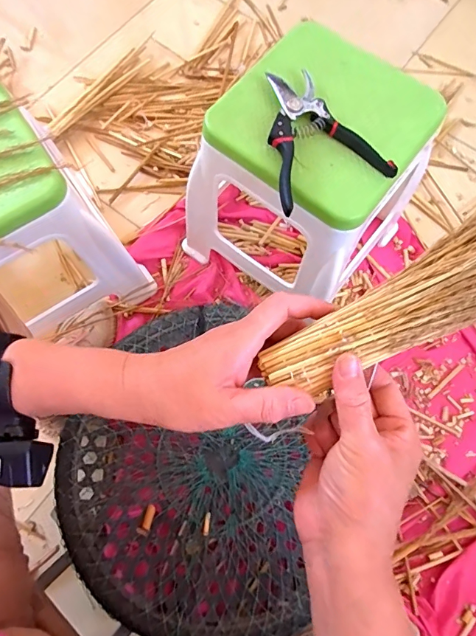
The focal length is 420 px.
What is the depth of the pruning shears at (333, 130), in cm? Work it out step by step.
Edge pixels: (266, 73), (395, 176)
Real size parallel to the image plane: about 19.7 cm
Size in the image = sqrt((395 - 266)^2 + (176 - 73)^2) = 165 px
Depth = focal length * real size / size in the image = 420 * 19.7 / 165 = 50.1 cm
